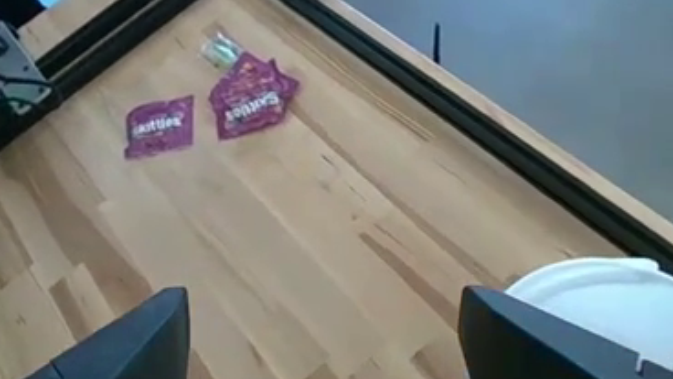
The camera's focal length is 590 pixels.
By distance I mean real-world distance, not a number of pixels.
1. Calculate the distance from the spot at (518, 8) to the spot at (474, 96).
1373 millimetres.
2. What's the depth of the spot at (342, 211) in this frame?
557 millimetres.
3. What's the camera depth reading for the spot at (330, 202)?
566 millimetres.
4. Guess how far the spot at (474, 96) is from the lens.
584 millimetres.
